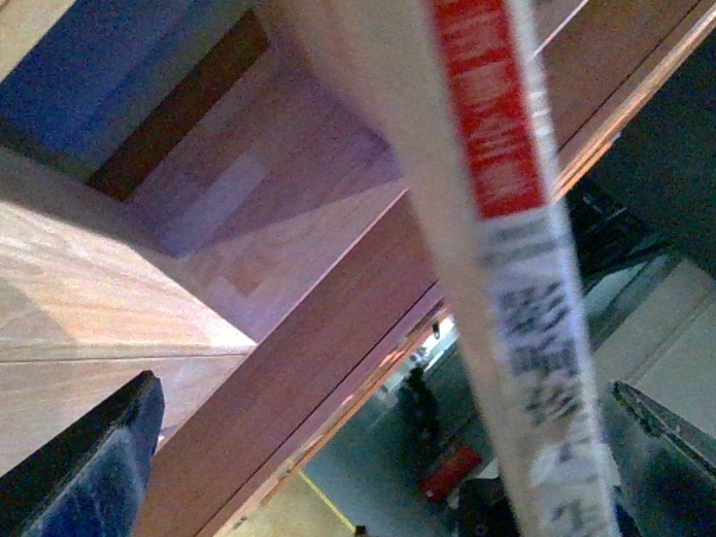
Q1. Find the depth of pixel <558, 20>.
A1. 0.687 m from the camera.

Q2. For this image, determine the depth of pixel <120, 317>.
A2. It's about 0.420 m away.

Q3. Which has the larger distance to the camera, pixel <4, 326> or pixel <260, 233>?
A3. It would be pixel <260, 233>.

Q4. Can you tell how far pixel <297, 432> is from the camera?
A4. 0.826 m, roughly.

